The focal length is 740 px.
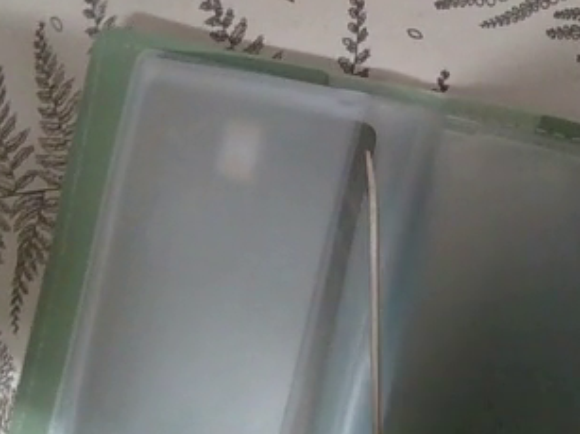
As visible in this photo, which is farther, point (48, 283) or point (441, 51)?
point (48, 283)

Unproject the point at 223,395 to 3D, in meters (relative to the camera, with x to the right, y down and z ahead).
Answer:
(-0.013, 0.037, 0.157)

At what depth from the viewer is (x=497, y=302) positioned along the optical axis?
12.6 cm

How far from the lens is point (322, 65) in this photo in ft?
0.490

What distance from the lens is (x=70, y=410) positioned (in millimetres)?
179

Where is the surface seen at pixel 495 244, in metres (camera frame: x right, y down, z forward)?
(0.036, 0.005, 0.127)

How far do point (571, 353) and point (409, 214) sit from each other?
0.125ft

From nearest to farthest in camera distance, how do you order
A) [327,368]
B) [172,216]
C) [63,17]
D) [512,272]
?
[512,272]
[327,368]
[172,216]
[63,17]

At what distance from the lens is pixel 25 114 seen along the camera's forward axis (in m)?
0.194

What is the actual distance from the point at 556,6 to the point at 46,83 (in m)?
0.126

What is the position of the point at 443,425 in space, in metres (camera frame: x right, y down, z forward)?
(0.027, 0.037, 0.129)

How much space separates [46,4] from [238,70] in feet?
0.211

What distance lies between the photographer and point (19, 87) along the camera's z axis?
19.6 centimetres

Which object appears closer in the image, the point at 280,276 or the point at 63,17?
the point at 280,276

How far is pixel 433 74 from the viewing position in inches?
5.38

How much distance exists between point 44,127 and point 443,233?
109 millimetres

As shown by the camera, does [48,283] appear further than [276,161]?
Yes

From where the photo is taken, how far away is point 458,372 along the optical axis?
0.421ft

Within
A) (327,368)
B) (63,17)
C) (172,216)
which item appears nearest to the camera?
(327,368)

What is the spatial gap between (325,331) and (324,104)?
45 millimetres

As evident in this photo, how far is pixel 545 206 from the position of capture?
0.404 ft

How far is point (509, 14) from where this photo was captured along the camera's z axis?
130mm

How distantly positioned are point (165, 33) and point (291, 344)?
0.077 metres
